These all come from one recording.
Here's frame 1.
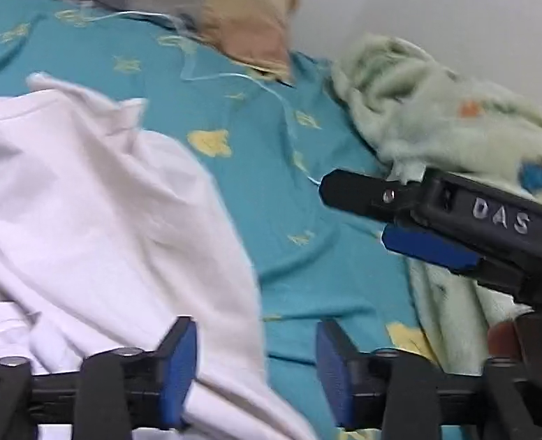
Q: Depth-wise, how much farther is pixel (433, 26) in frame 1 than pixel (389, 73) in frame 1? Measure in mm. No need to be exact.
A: 309
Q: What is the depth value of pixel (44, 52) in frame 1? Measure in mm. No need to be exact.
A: 663
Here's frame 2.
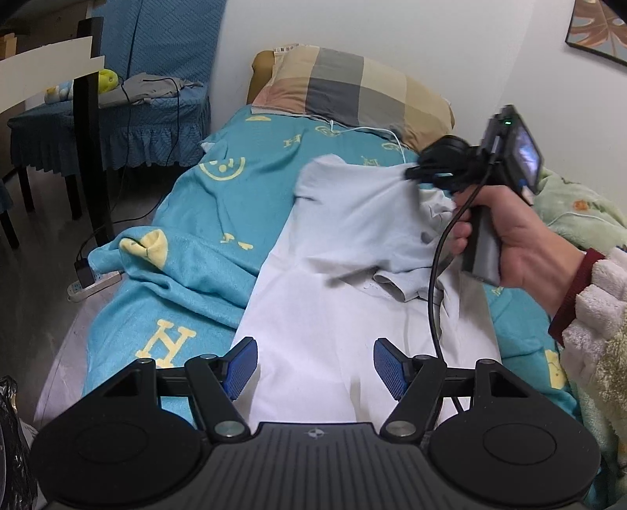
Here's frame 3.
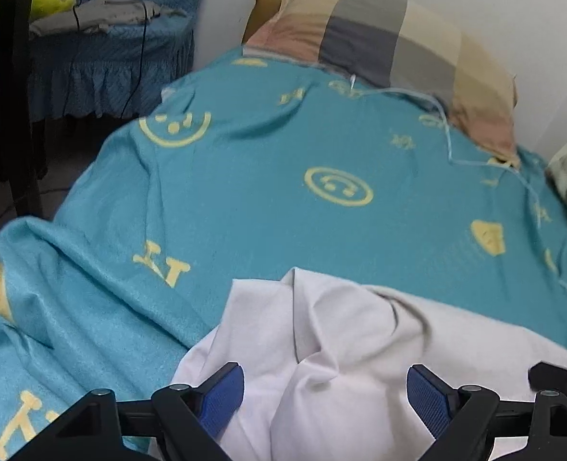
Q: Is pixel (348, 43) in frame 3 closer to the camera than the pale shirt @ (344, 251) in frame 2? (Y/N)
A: N.
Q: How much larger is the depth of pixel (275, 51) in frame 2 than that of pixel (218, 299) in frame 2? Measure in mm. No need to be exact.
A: 588
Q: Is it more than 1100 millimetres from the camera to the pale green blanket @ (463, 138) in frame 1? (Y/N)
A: N.
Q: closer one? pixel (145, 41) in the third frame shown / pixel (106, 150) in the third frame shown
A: pixel (106, 150) in the third frame shown
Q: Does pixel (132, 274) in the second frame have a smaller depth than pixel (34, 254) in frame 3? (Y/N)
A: N.
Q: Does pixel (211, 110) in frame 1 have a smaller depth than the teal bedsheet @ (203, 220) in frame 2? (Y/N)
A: N.
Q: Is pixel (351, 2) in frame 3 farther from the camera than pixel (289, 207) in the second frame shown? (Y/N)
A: Y.
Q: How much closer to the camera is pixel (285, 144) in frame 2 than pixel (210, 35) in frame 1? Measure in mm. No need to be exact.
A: 467
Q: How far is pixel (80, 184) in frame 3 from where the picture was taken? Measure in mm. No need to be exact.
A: 320
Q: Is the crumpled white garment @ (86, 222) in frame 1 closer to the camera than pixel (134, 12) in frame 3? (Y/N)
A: Y.
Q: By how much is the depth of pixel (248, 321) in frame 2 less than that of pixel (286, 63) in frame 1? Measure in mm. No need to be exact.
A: 896
